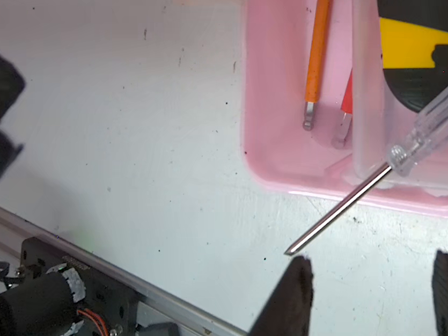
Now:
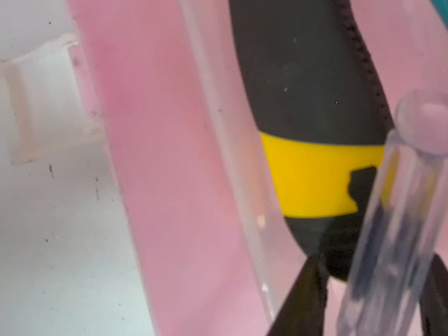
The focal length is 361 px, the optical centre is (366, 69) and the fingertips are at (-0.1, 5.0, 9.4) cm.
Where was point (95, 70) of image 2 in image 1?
out of view
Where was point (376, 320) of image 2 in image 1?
[434, 125]
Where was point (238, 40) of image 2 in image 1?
out of view
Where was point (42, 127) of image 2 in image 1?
out of view
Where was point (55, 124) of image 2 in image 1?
out of view
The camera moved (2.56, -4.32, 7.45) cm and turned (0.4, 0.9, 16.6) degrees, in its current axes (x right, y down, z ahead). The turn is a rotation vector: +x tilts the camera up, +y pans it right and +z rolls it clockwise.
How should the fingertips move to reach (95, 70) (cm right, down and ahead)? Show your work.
Match in image 1: out of view, so can't triangulate
Depth ≈ 16.4 cm
Right of the camera = (x - centre x) · depth / focal length = (95 - 366) · 16.4 / 361 = -12.3 cm
Down from the camera = (y - centre y) · depth / focal length = (70 - 69) · 16.4 / 361 = 0.0 cm
From the fingertips = (right, down, depth) - fingertips = (-12.3, 0.0, 16.4) - (-0.1, 5.0, 9.4) = (-12.2, -5.0, 7.0) cm
Would closing now pinch that exact spot? no
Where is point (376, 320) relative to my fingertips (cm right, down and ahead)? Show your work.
Match in image 1: (434, 125)
Lens distortion: small
Corrected for the turn = (434, 125) rotated by (-0.4, -0.9, -16.6) degrees = (442, 106)
Shift in y = 106 - 320 = -214 px
Pixels from centre = 106 - 69 = 37 px
Depth = (focal length · move down - pixels from centre · move ahead) / shift = (361 · (-4.32) - 37 · 7.45) / (-214) = (-1559.52 - 275.65) / (-214) = -1835.17 / (-214) = 8.6 cm
Right of the camera ≈ 0.3 cm
Down from the camera ≈ 5.6 cm
From the fingertips = (right, down, depth) - fingertips = (0.3, 5.6, 8.6) - (-0.1, 5.0, 9.4) = (0.4, 0.6, -0.8) cm
Would closing now pinch that exact spot? yes
